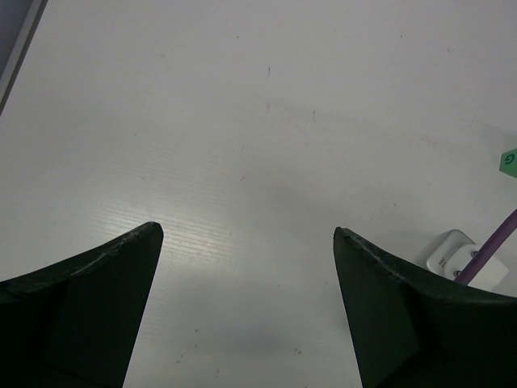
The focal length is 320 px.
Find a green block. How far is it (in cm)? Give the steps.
Location: (509, 158)
Endpoints: (508, 151), (508, 174)
Apparent size = 174 - 151 = 23 px
Physical size ≈ 3.3 cm
Depth = focal length · physical size / apparent size = 320 · 3.3 / 23 = 45.9 cm
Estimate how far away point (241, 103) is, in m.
0.413
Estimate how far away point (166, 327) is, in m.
0.342
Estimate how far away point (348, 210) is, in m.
0.407
